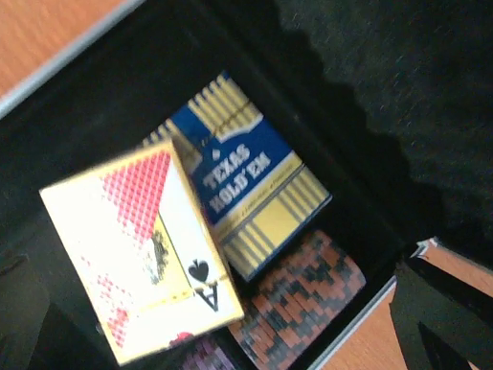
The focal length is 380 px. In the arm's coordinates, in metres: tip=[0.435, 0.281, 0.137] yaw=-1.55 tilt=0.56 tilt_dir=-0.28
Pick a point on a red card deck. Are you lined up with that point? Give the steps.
Red card deck: at (139, 251)
Spot straight below the gripper: (187, 233)
Gap right in the image ≈ -0.020 m
Gap up in the image ≈ -0.009 m
Image right, in the arm's axes = (cos(yaw), sin(yaw)) = (cos(-1.55), sin(-1.55)) = (0.021, -1.000)
Image up, in the arm's axes = (-sin(yaw), cos(yaw)) = (1.000, 0.021)
Move = gap right × image right + gap up × image up = -0.020 × (0.021, -1.000) + (-0.009) × (1.000, 0.021) = (-0.009, 0.020) m
Target = tip + move = (0.435, 0.281) + (-0.009, 0.020) = (0.426, 0.301) m
Distance to move = √((-0.009)² + 0.020²) = 0.022 m
Lined up (within 0.02 m)? 0.022 ≥ 0.02, so no
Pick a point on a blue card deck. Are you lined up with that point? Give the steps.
Blue card deck: at (237, 174)
Spot straight below the gripper: (187, 233)
Gap right in the image ≈ 0.030 m
Gap up in the image ≈ 0.026 m
Image right, in the arm's axes = (cos(yaw), sin(yaw)) = (cos(-1.55), sin(-1.55)) = (0.021, -1.000)
Image up, in the arm's axes = (-sin(yaw), cos(yaw)) = (1.000, 0.021)
Move = gap right × image right + gap up × image up = 0.030 × (0.021, -1.000) + 0.026 × (1.000, 0.021) = (0.027, -0.029) m
Target = tip + move = (0.435, 0.281) + (0.027, -0.029) = (0.462, 0.252) m
Distance to move = √(0.027² + (-0.029)²) = 0.040 m
Lined up (within 0.02 m)? 0.040 ≥ 0.02, so no
